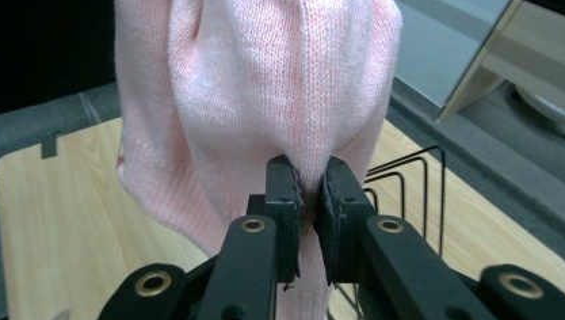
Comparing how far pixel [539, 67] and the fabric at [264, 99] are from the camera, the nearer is the fabric at [264, 99].
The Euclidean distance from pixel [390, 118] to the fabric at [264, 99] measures 148 centimeters.
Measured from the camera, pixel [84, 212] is 39 centimeters away.
